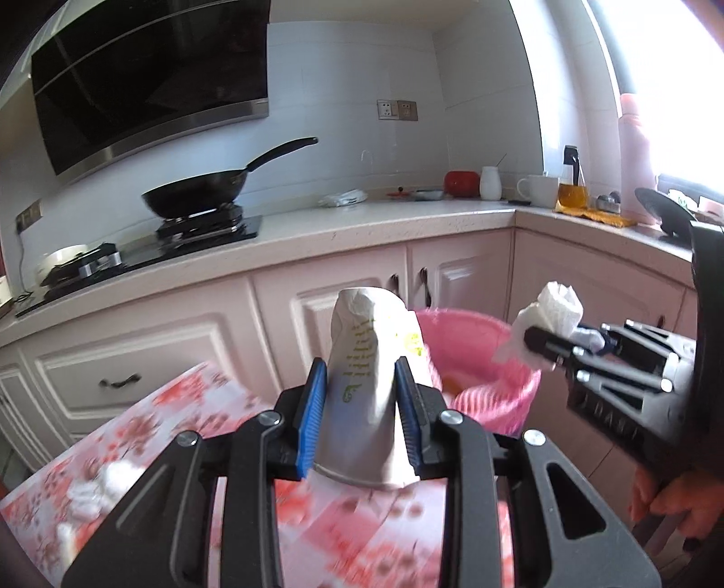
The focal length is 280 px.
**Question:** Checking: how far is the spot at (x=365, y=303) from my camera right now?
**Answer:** 12.5 cm

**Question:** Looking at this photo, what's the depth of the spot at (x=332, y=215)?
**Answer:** 64.0 cm

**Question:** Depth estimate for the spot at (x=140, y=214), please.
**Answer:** 76.6 cm

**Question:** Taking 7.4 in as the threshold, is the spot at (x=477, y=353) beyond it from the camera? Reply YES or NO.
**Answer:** YES

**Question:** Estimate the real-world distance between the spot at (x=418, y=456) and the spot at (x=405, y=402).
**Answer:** 2.5 cm

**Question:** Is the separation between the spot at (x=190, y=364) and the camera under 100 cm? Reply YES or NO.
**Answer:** YES

